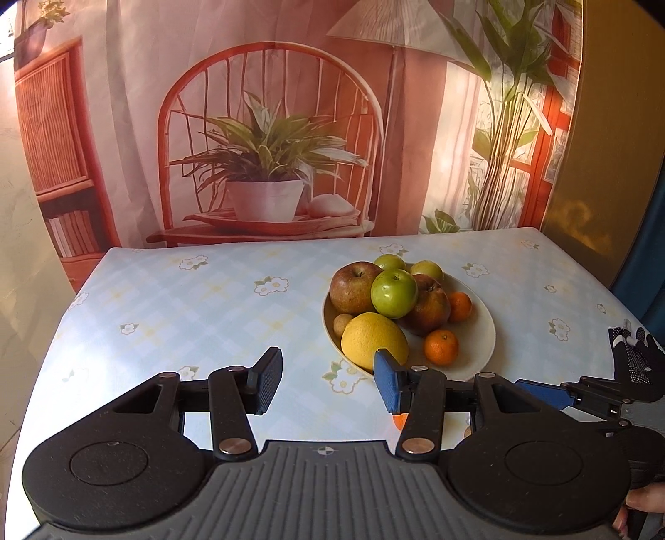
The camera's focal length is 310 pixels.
> Of point 179,177 and point 194,62, which sits deeper in the scene?
Point 179,177.
> what depth is point 462,519 at
Use mm. Roughly is fine.
37 mm.
> Report the depth value at point 376,190. Use mm. Roughly is fine.
578 mm.
